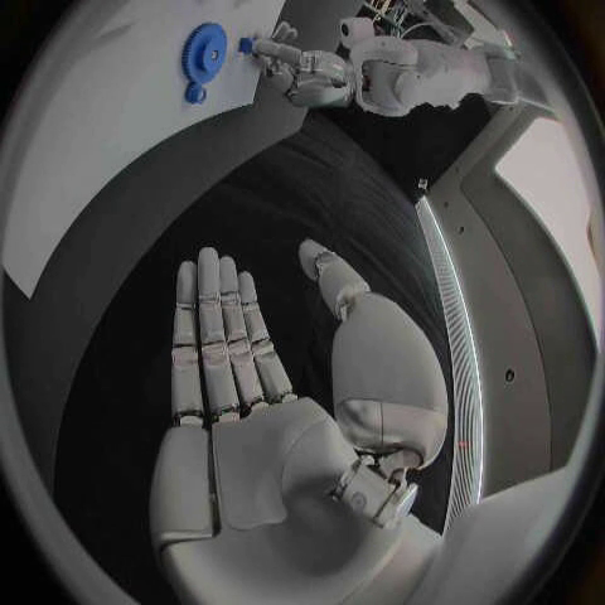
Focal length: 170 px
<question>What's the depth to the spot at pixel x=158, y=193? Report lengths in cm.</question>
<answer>17.5 centimetres.</answer>
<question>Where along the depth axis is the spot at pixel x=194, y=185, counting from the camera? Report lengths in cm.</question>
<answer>25.2 centimetres.</answer>
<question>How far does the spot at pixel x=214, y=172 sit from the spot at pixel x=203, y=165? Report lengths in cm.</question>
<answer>5.1 centimetres.</answer>
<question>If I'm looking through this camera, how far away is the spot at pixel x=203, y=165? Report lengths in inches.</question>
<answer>9.5 inches.</answer>
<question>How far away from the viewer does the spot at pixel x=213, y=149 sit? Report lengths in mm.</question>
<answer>241 millimetres.</answer>
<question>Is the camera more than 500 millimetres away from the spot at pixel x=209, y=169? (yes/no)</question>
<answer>No.</answer>
